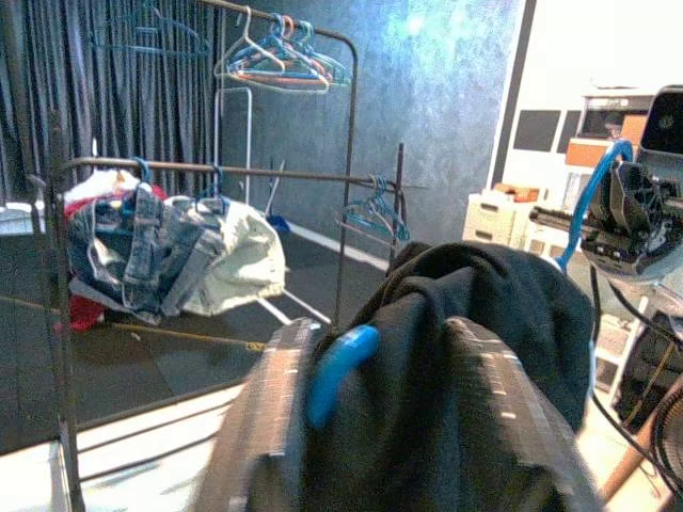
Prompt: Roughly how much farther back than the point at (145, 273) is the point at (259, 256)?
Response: approximately 18.7 centimetres

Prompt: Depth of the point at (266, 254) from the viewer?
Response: approximately 109.9 centimetres

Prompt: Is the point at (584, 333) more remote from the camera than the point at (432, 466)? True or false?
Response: true

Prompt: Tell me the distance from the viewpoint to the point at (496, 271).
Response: approximately 12.8 centimetres

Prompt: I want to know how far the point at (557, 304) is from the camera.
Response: approximately 14.5 centimetres

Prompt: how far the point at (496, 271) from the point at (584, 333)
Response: approximately 4.4 centimetres

